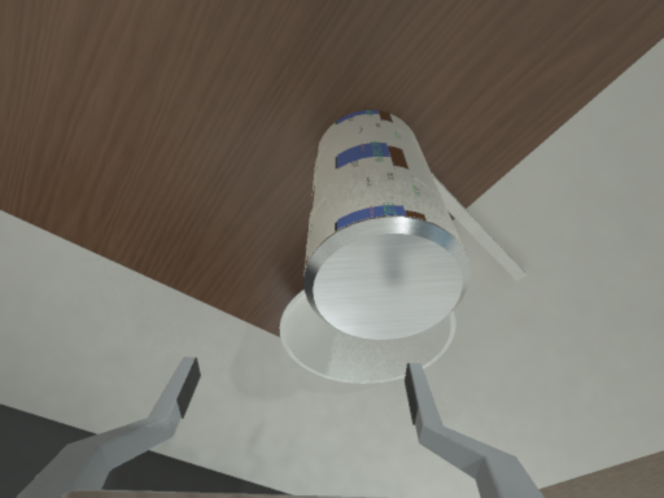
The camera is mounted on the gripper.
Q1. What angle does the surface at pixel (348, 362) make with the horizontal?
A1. 52°

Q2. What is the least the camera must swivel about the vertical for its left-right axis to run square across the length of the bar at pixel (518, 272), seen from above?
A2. 47°

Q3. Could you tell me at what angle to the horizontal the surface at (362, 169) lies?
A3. 90°

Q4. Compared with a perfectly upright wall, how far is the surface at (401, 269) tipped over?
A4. 90°

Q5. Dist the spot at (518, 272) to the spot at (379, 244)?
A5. 21.1cm

